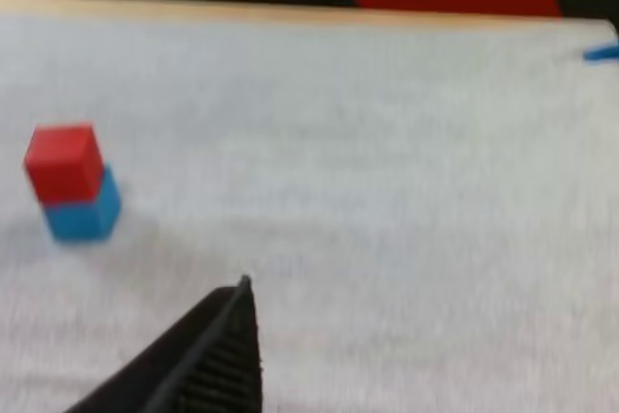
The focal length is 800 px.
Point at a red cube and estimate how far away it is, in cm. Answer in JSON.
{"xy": [65, 166], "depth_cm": 55.3}
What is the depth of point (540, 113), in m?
0.732
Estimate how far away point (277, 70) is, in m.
0.786
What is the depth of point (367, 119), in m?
0.722
